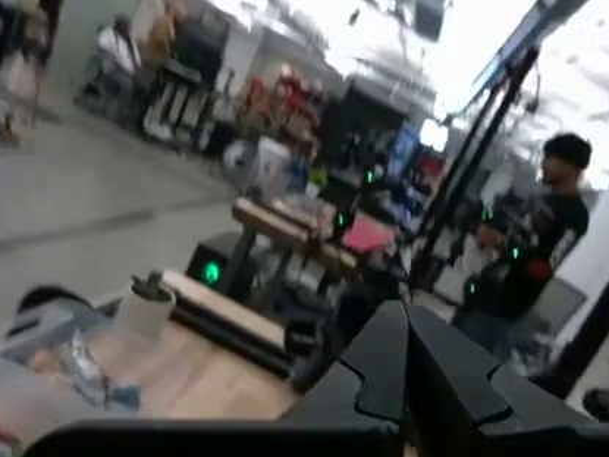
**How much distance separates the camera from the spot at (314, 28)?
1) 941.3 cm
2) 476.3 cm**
2) 476.3 cm

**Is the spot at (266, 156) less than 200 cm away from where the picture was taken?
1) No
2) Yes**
1) No

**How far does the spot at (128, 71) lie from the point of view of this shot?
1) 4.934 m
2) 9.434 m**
1) 4.934 m

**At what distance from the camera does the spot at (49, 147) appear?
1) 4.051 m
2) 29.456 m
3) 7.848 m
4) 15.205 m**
1) 4.051 m

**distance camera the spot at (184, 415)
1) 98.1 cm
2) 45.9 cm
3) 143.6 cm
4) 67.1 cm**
4) 67.1 cm

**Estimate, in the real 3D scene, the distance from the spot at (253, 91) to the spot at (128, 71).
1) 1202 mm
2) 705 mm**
1) 1202 mm

